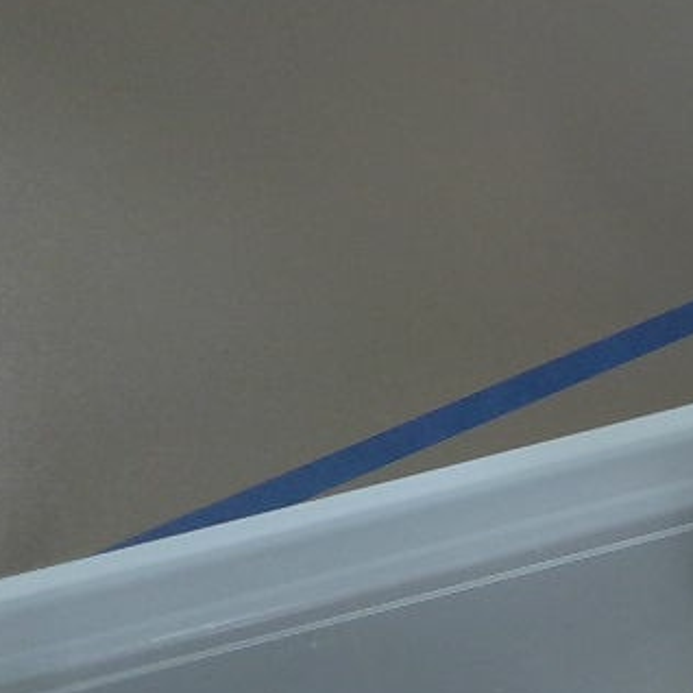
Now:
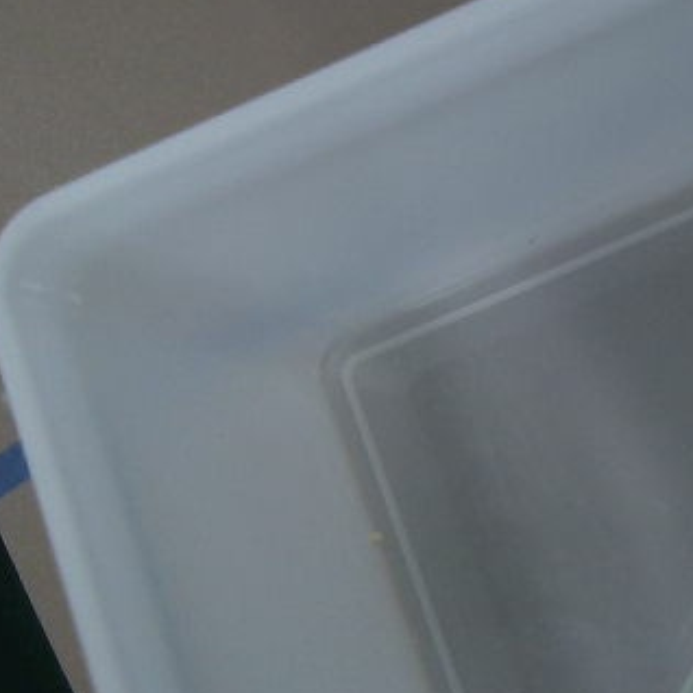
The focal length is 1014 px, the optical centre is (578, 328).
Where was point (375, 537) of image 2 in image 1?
out of view
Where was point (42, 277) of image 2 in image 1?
out of view
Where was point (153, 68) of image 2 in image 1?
out of view
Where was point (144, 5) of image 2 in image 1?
out of view
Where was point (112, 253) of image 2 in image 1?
out of view
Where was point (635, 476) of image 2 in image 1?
out of view
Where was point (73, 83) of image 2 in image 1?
out of view
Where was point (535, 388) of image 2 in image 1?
out of view
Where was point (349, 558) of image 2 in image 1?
out of view
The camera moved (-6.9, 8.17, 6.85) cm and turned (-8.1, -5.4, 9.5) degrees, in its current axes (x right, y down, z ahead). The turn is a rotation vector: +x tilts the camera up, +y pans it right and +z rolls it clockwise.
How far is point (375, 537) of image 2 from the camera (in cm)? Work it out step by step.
Same point in image 1: out of view, so can't triangulate
Depth ≈ 23.2 cm
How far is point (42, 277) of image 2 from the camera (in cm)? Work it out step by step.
Same point in image 1: out of view, so can't triangulate
Depth ≈ 15.2 cm
